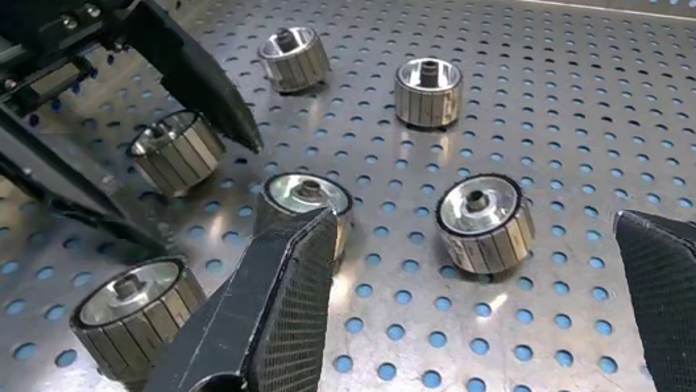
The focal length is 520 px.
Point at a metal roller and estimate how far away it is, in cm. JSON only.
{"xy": [484, 221], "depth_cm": 20.0}
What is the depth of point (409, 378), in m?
0.17
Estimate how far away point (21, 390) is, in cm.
16.4
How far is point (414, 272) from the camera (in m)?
0.21
